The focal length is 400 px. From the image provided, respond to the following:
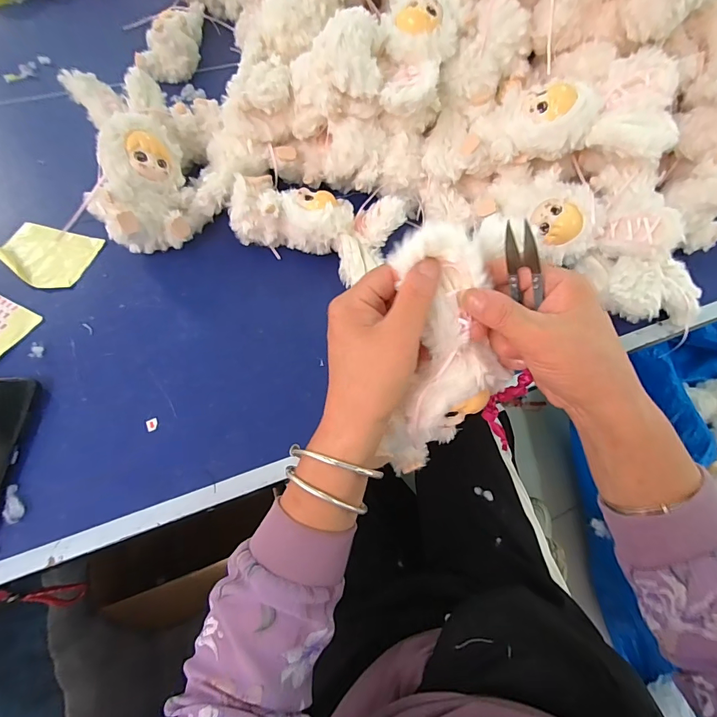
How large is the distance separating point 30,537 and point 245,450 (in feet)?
0.660

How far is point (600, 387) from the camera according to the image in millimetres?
254

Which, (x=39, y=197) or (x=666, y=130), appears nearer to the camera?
(x=666, y=130)

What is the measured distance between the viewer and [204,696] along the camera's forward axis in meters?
0.262

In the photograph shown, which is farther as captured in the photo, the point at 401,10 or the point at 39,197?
the point at 39,197

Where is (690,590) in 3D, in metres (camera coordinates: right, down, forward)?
(0.220, 0.153, 0.266)

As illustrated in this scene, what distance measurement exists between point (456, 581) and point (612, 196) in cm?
48.6

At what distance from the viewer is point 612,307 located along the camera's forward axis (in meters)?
0.463

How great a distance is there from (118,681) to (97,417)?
1.371 ft

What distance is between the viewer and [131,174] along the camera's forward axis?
0.469m

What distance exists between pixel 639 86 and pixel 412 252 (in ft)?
1.307

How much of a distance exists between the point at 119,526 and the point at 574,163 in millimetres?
645

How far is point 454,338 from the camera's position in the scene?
286 mm

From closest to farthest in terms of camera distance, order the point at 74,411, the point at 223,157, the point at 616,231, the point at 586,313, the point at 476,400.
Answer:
1. the point at 586,313
2. the point at 476,400
3. the point at 74,411
4. the point at 616,231
5. the point at 223,157

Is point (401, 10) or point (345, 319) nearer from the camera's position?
point (345, 319)

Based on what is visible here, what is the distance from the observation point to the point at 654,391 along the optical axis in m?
0.940

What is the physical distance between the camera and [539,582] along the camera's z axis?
0.443 metres

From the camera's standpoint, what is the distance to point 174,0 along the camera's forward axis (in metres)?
0.811

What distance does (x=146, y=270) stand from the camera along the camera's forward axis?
0.509 metres

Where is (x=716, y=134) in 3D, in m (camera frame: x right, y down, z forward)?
(0.403, -0.252, 0.451)

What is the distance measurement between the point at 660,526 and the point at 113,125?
0.648 metres

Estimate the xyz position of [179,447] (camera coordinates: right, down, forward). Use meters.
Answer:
(-0.178, 0.089, 0.401)

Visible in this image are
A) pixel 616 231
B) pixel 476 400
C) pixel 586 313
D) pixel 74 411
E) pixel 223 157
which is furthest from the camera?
pixel 223 157
